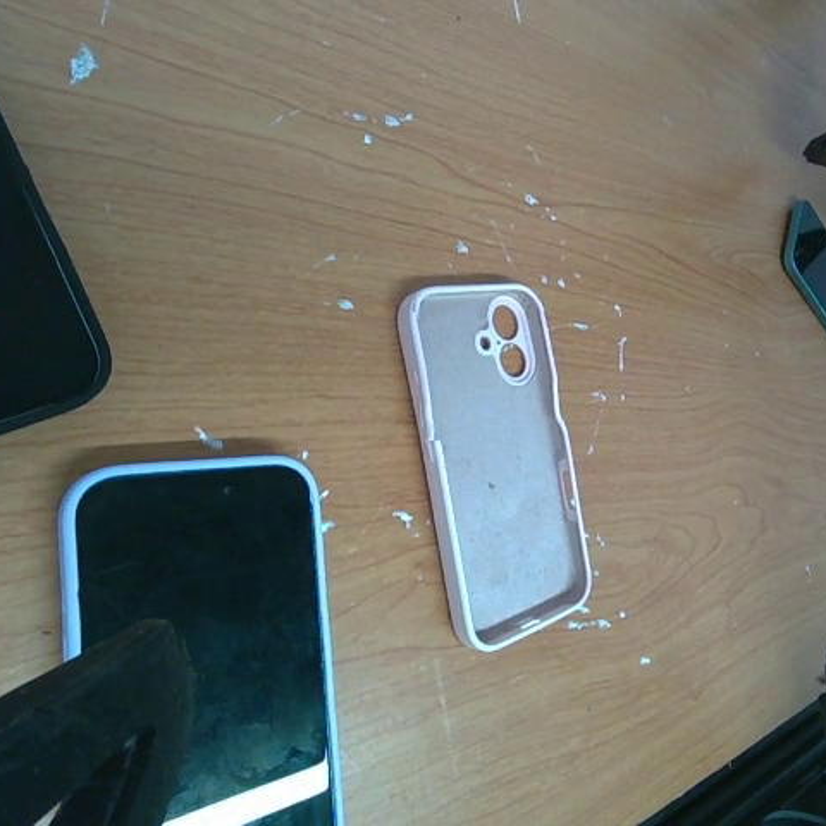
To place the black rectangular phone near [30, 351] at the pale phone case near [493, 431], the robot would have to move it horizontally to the right in the image.
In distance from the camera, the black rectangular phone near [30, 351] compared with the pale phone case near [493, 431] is closer.
